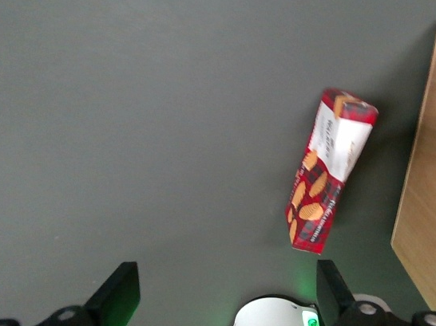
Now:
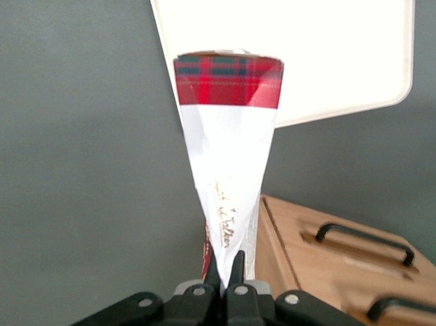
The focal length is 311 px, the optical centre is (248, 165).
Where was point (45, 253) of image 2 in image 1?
[212, 166]
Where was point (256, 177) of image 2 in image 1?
moved
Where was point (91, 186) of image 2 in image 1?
[242, 71]
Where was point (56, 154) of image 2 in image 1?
[199, 40]
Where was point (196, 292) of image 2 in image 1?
on the gripper
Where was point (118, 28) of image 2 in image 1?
out of view
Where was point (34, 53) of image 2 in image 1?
out of view
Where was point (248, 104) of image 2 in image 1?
moved
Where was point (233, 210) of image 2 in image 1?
moved
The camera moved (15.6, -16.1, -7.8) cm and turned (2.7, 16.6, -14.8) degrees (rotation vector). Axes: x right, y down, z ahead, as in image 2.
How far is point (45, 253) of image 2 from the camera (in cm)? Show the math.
In image 1: (212, 166)
Lens distortion: small
Corrected for the turn = (212, 166) rotated by (-2.7, -16.6, 14.8) degrees = (115, 159)
Parallax in y = 159 - 253 = -94 px
Pixels from centre = 159 - 165 = -6 px
Depth = (focal length × move down - pixels from centre × move ahead) / parallax = (311 × (-16.1) - (-6) × (-7.8)) / (-94) = (-5007.1 - 46.8) / (-94) = -5053.9 / (-94) = 53.8 cm
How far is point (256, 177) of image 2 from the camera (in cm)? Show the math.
In image 1: it moved, so can't triangulate
Depth ≈ 12.9 cm
